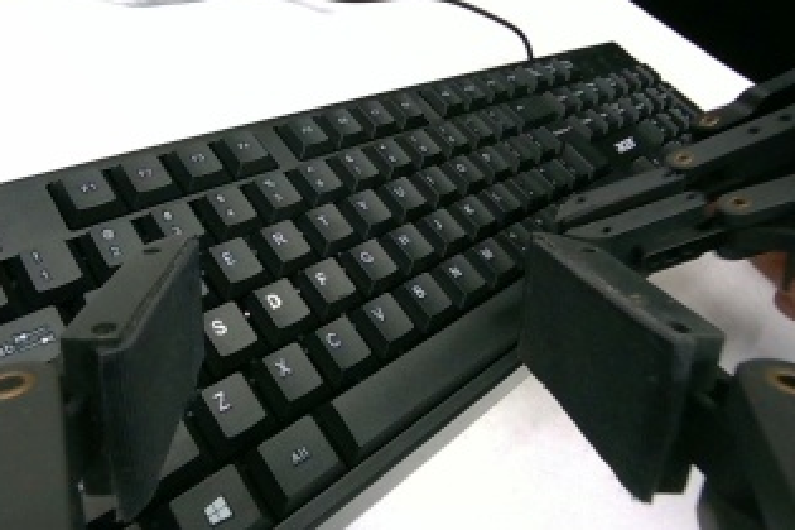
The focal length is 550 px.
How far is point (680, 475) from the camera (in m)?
0.070
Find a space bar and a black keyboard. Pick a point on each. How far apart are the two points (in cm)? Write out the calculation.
Space bar: pixel (374, 410), depth ≈ 15.3 cm
Black keyboard: pixel (362, 205), depth ≈ 19.8 cm
Gap in the image plane ≈ 5.9 cm
Depth gap = 19.8 − 15.3 = 4.5 cm
Distance = √(gap in the image plane² + depth gap²) = √(5.9² + 4.5²) = 7.4 cm
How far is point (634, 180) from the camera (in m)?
0.189
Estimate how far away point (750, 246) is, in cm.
16.4
